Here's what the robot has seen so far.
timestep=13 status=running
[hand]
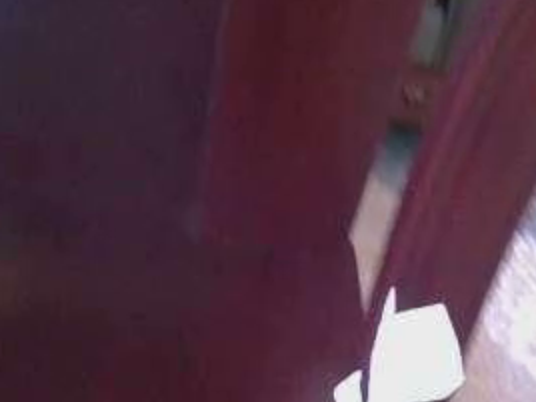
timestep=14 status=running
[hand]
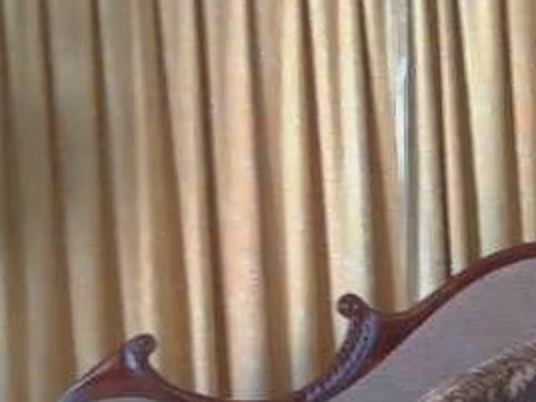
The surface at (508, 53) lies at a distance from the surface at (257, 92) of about 806 mm.
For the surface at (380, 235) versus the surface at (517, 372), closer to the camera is the surface at (517, 372).
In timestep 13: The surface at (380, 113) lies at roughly 803 mm from the camera.
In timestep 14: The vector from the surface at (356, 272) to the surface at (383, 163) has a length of 357 mm.
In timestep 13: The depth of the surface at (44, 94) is 816 mm.
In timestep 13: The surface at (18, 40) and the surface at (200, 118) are 183 mm apart.
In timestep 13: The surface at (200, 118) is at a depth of 823 mm.
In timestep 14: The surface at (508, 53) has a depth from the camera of 2496 mm.
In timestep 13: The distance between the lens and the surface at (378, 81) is 787 mm.
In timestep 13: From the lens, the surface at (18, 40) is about 786 mm away.
